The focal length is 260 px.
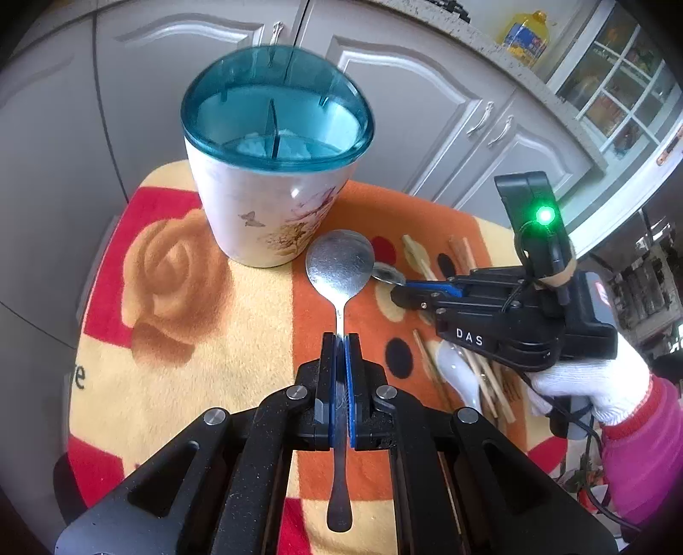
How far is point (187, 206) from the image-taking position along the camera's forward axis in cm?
21.7

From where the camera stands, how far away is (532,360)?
113 mm

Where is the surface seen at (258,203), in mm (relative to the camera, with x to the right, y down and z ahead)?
(-42, -41, 133)

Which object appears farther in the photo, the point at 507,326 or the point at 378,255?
the point at 378,255

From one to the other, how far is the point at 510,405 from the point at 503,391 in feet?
0.073

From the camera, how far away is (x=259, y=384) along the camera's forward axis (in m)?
0.169

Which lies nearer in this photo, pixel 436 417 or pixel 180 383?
pixel 436 417

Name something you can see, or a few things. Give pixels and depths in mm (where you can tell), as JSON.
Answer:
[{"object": "steel spoon", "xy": [340, 265], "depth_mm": 142}, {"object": "teal-rimmed holder", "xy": [273, 141]}]

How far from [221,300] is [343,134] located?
0.151 meters

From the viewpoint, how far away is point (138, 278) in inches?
6.74

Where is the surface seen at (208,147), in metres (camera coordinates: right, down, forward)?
(-0.062, -0.064, 0.104)

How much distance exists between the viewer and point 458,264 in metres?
0.290

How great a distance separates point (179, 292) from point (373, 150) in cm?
51.5

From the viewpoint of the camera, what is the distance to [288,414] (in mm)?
73

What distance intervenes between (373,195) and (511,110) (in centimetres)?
45.7

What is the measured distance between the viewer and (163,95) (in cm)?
35.4

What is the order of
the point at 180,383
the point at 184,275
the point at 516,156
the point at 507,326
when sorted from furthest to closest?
the point at 516,156 → the point at 184,275 → the point at 180,383 → the point at 507,326

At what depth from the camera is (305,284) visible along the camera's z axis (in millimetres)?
217
